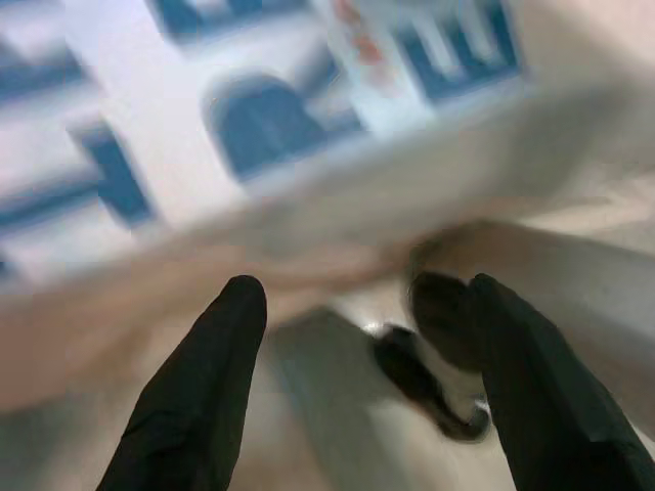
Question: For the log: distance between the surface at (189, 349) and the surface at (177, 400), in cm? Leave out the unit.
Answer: 1.0

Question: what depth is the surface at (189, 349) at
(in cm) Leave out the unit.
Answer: 7.2

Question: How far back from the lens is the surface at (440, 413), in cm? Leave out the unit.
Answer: 51.7

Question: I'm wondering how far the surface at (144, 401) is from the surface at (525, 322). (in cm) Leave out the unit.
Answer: 6.9

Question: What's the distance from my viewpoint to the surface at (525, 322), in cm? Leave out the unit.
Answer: 8.0

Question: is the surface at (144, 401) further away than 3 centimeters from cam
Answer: yes

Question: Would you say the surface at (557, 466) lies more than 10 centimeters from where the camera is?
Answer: no

